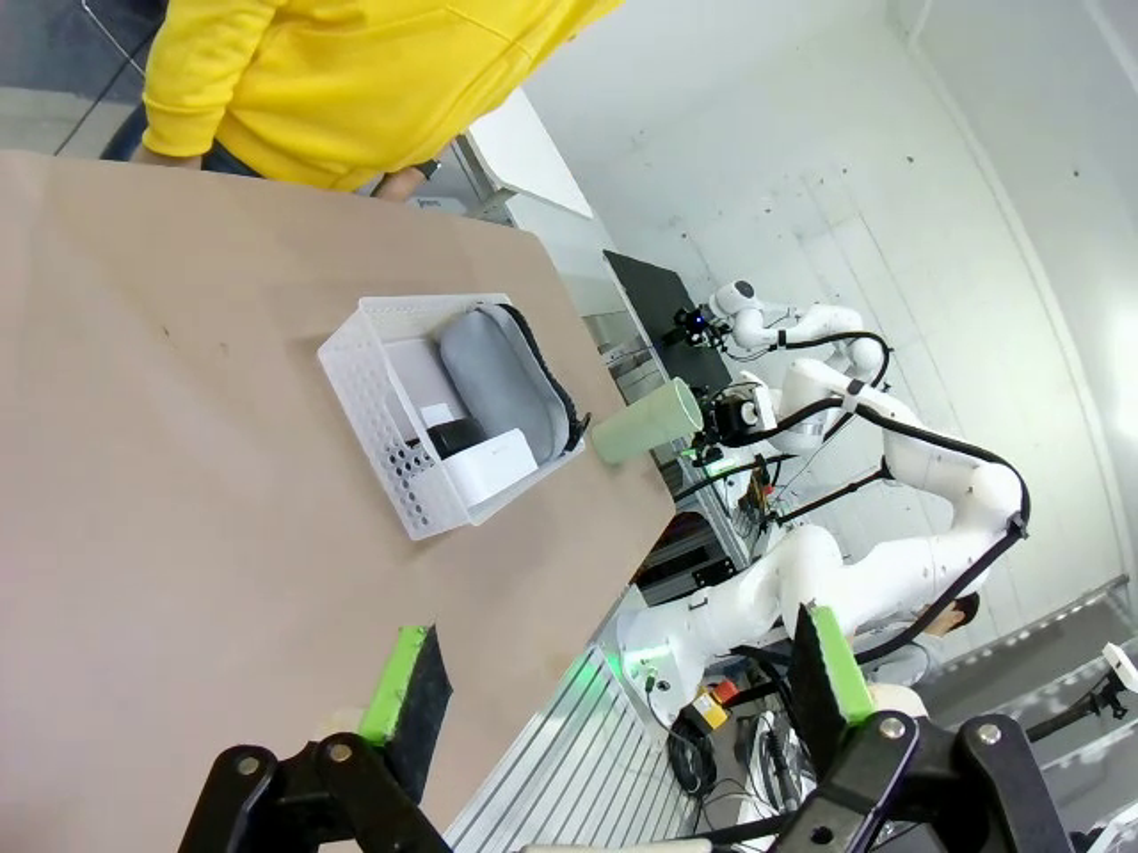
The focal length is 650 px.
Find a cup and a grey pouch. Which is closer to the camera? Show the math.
Cup: at (665, 416), depth ≈ 95.2 cm
Grey pouch: at (504, 381), depth ≈ 70.1 cm
Comparison: 70.1 < 95.2
Closer: grey pouch
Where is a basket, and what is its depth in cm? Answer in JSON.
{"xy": [381, 359], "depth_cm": 51.3}
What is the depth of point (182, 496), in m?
0.374
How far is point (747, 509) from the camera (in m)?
2.360
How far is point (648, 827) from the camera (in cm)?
88.4
